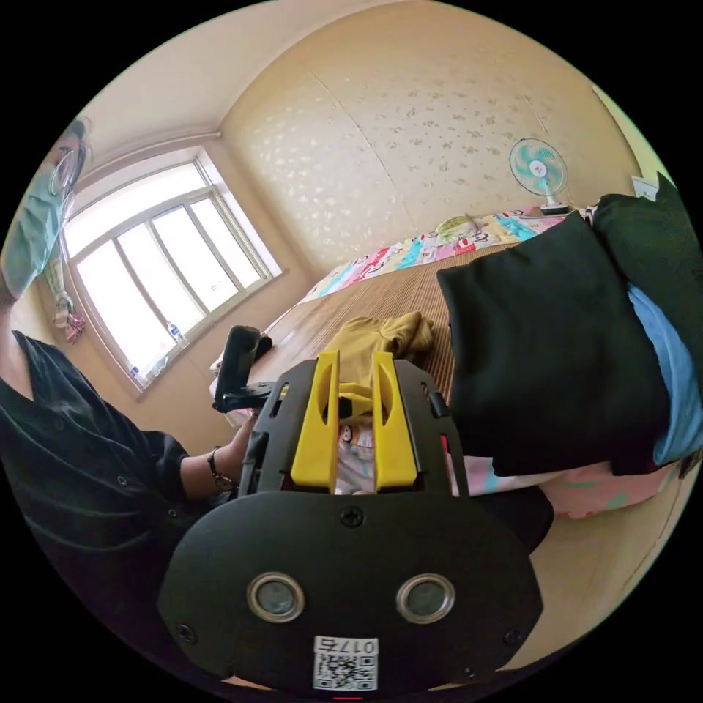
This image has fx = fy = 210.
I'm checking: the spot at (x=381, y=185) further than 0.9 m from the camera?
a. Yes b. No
a
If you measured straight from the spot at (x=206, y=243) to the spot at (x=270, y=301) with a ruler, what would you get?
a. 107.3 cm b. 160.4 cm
a
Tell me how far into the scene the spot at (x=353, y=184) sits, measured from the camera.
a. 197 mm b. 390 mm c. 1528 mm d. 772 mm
c
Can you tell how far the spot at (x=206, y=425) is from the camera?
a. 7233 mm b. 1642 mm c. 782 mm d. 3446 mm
b
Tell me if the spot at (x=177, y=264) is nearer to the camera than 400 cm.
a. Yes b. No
a
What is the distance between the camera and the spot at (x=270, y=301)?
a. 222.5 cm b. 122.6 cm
a
